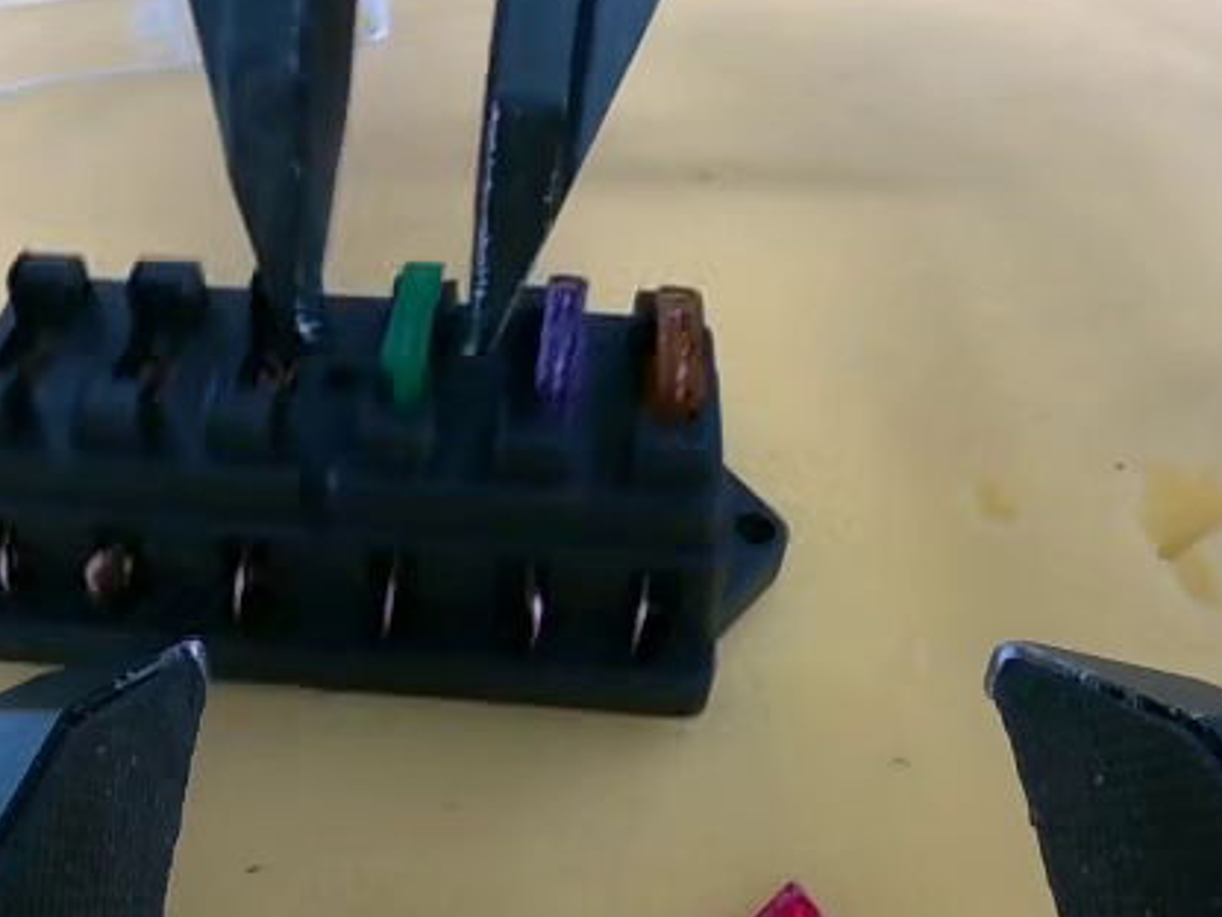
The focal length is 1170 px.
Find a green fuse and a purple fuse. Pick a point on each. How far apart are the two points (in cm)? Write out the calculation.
Green fuse: pixel (418, 283), depth ≈ 14.2 cm
Purple fuse: pixel (562, 327), depth ≈ 13.6 cm
Difference across the image ≈ 1.8 cm
Depth difference = 14.2 - 13.6 = 0.6 cm
Distance = sqrt(difference across the image^2 + depth difference^2) = sqrt(1.8^2 + 0.6^2) = 1.9 cm
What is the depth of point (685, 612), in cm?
13.9
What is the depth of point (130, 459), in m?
0.137
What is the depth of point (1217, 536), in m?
0.162
